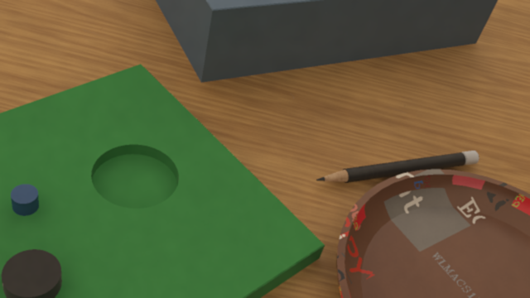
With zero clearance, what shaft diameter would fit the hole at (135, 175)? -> 3.8 centimetres
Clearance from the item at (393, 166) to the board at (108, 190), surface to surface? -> 2.9 centimetres
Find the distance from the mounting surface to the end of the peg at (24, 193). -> 0.8 centimetres
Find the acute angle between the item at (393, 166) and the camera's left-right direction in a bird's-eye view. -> 20°
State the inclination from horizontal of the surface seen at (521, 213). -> 42°
